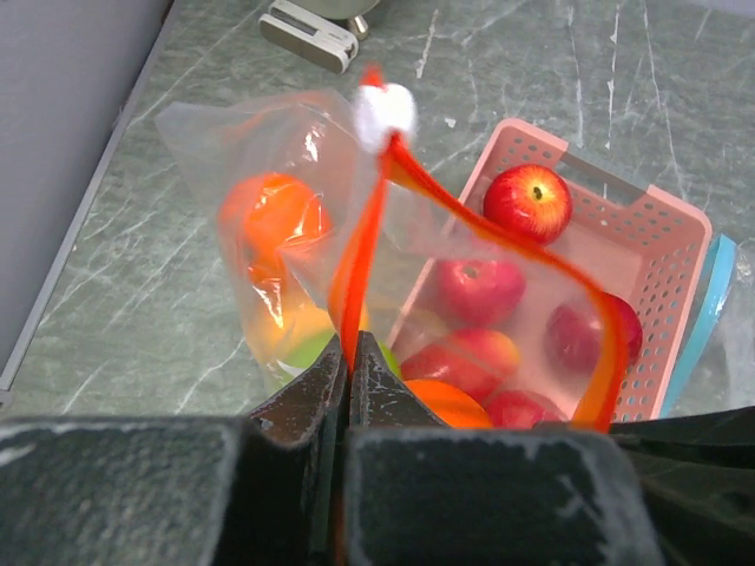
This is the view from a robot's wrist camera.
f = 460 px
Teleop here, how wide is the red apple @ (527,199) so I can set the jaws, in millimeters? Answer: 75
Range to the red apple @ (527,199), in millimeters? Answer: 401
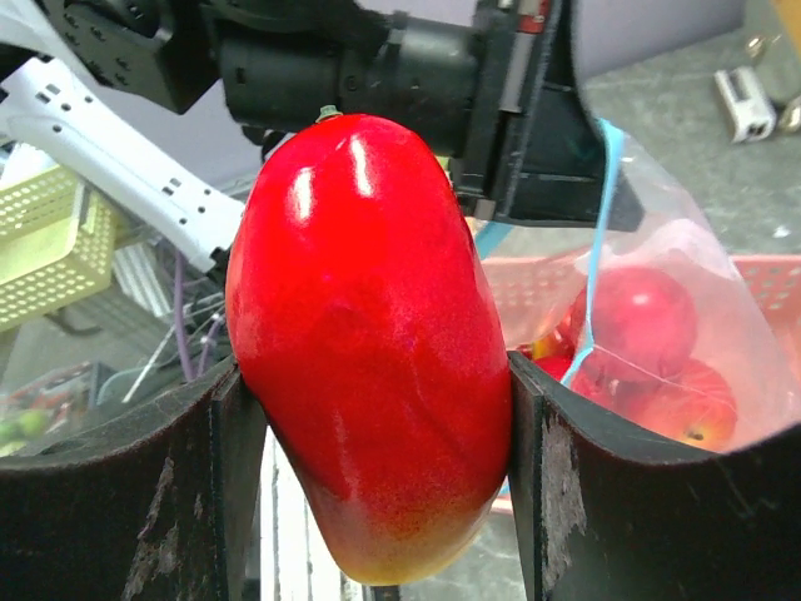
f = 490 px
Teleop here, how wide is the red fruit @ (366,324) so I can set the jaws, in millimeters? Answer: 61
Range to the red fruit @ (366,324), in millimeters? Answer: 102
